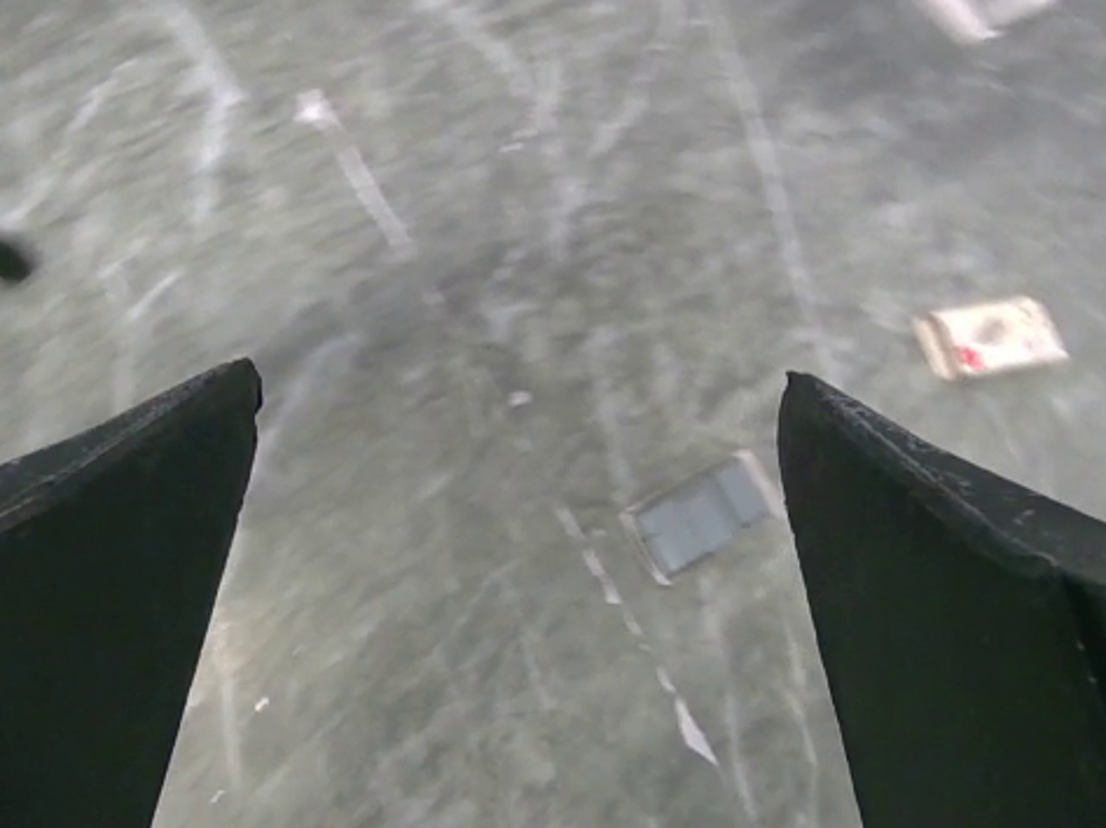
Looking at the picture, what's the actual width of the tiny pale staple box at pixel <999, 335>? approximately 3.3 centimetres
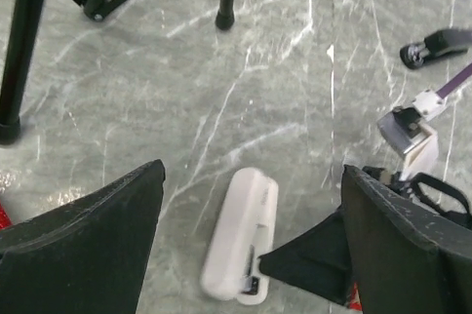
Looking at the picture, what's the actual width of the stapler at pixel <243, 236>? approximately 5.1 centimetres
